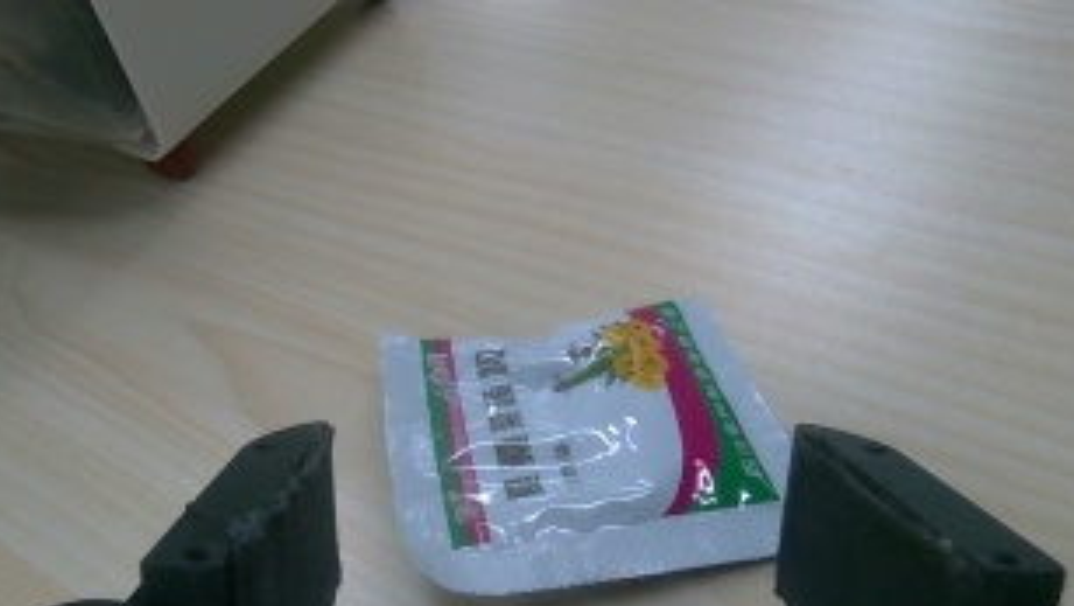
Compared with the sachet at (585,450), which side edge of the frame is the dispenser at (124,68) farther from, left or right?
right

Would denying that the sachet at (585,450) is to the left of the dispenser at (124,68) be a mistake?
no

